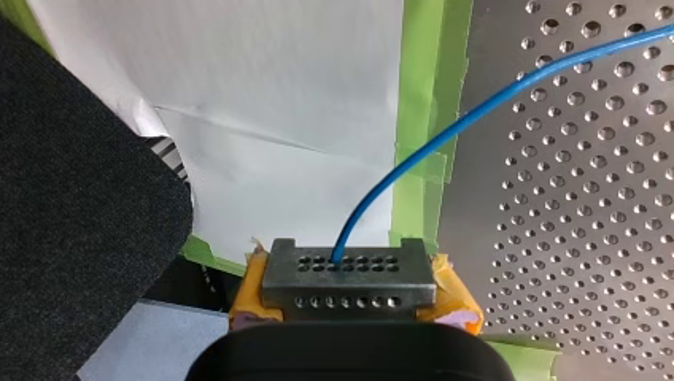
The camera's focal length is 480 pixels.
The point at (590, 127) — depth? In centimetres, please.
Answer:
I'd say 28.2 centimetres.
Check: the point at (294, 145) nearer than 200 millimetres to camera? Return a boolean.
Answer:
False
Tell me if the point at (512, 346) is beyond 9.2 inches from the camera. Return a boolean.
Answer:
True
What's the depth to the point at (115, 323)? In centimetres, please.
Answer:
About 46.8 centimetres from the camera.
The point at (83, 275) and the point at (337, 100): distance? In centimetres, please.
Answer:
approx 29.4 centimetres
